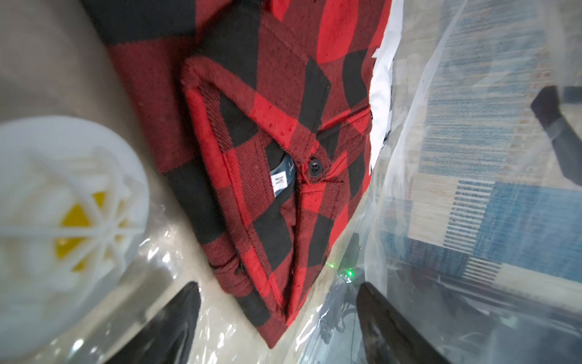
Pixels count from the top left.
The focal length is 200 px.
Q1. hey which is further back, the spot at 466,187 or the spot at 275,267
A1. The spot at 466,187

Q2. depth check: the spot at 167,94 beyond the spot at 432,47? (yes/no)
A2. No

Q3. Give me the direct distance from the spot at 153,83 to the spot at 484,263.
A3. Approximately 76.0 cm

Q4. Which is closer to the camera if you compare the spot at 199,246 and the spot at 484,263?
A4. The spot at 199,246

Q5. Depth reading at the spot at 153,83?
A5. Approximately 6.4 cm

